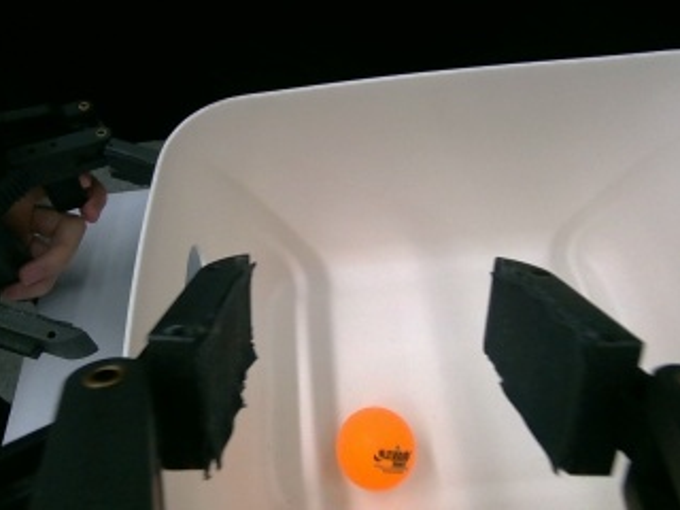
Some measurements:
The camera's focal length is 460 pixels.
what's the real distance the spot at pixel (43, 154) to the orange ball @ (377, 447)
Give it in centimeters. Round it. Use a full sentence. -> Taking depth into account, the spot at pixel (43, 154) and the orange ball @ (377, 447) are 23 cm apart.
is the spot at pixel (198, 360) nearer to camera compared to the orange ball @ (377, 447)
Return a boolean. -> true
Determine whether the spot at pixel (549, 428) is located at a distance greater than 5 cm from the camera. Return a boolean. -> true
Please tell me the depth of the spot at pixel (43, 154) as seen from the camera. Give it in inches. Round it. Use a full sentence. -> The z-distance from the camera to the spot at pixel (43, 154) is 9 in.
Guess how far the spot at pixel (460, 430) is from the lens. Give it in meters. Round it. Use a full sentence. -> In camera coordinates, the spot at pixel (460, 430) has a depth of 0.27 m.
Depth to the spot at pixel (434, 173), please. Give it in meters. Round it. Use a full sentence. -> In camera coordinates, the spot at pixel (434, 173) has a depth of 0.26 m.
